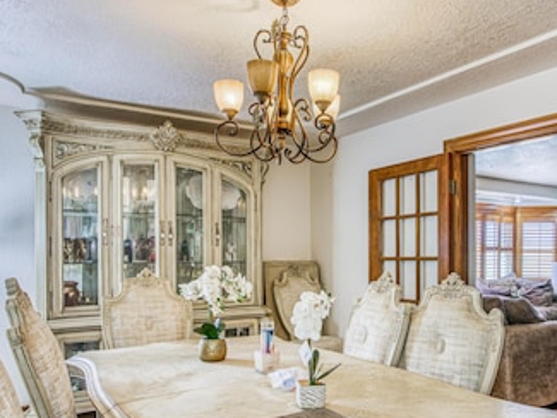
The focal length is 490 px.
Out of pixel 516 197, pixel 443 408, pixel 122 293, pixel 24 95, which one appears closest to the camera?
pixel 443 408

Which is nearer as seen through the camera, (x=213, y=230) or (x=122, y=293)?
(x=122, y=293)

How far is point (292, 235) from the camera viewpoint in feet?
16.6

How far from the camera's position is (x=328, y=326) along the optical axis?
15.4 ft

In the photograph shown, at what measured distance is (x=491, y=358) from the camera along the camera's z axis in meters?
1.81

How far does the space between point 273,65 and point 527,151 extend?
172 inches

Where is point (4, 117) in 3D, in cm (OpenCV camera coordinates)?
(-202, -66, 409)

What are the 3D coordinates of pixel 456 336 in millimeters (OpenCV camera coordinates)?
(759, 542, 1968)

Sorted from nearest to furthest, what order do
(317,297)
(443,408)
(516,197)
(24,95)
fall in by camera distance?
(443,408) < (317,297) < (24,95) < (516,197)

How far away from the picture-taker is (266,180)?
16.3 feet

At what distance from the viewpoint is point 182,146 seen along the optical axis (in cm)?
422

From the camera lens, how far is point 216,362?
2.38 metres

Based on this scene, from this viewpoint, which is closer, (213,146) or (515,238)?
(213,146)

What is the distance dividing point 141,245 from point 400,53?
2.47 meters

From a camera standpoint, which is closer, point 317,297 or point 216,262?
point 317,297

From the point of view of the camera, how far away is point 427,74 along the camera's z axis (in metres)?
3.10

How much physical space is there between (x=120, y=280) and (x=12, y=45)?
172 centimetres

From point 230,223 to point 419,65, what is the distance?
7.11ft

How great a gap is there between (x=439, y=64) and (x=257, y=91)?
1435 mm

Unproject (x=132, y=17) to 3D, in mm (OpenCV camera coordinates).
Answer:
(-665, -886, 2543)

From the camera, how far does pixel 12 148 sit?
13.4ft

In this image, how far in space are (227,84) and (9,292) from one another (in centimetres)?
116

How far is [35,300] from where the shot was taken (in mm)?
3840
